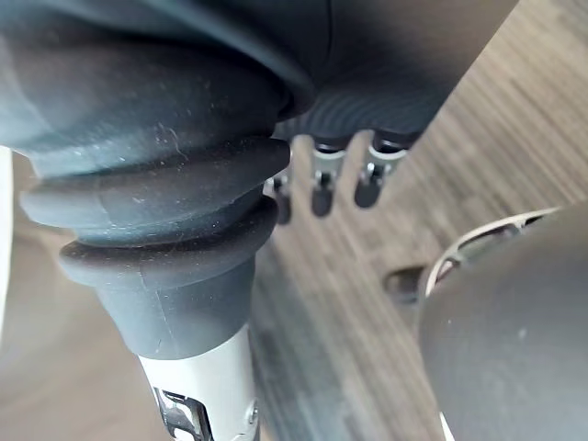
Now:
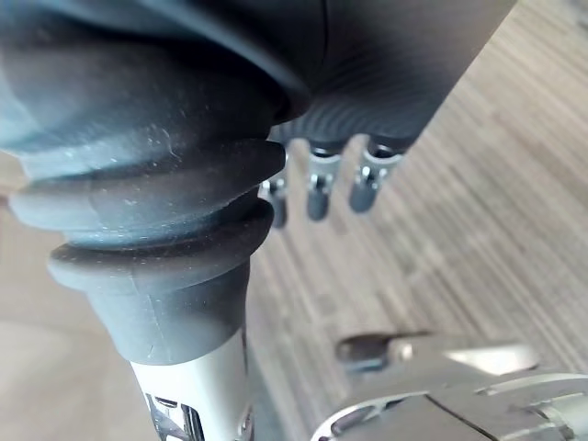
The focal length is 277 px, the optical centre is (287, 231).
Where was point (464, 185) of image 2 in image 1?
[526, 103]
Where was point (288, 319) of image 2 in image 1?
[330, 256]
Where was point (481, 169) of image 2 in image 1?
[545, 85]
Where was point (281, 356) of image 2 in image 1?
[325, 292]
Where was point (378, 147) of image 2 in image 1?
on the gripper
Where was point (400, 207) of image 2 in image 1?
[452, 133]
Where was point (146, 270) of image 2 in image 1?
moved
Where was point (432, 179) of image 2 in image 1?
[489, 100]
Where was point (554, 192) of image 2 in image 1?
out of view
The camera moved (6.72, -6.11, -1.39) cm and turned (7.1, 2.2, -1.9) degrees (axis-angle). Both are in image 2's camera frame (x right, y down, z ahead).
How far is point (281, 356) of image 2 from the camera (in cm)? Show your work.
Same point in image 1: (325, 292)
Lens distortion: small
Corrected for the turn = (325, 292) rotated by (-7.1, -2.2, 1.9) degrees = (313, 330)
Parallax in x = 313 − 281 = 32 px
Pixels from centre = 313 − 287 = 26 px
Depth = (focal length × move right − pixels from centre × move ahead) / parallax = (277 × 6.72 − 26 × (-1.39)) / 32 = (1861.44 − (-36.14)) / 32 = 1897.58 / 32 = 59.3 cm
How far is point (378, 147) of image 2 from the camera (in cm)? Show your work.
Same point in image 1: it moves with the camera, so can't triangulate
Depth by eye ≈ 12.0 cm
